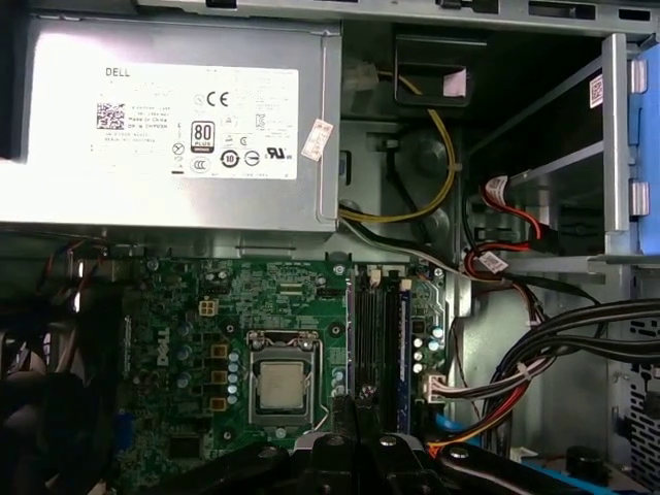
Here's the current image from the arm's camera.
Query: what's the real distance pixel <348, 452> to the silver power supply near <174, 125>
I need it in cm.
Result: 12.6 cm
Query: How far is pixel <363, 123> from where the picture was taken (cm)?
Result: 31.2 cm
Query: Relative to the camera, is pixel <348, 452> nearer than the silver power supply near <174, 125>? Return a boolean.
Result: true
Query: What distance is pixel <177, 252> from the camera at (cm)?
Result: 29.2 cm
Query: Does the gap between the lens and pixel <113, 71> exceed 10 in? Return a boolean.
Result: false
